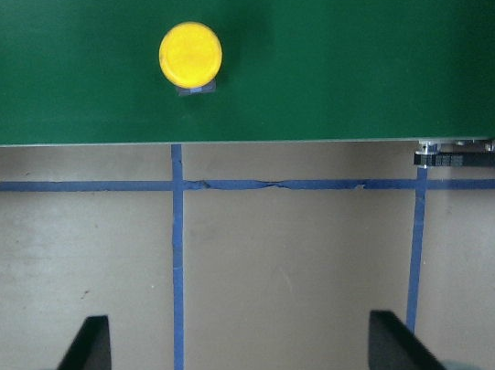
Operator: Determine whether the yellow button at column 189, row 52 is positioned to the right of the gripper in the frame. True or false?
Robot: false
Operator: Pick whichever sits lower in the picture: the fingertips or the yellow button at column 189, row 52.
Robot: the fingertips
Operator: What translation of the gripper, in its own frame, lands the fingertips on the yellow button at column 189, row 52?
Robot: 0.9 inches left / 4.8 inches up / 5.9 inches forward
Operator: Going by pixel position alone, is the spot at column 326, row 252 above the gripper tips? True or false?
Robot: true
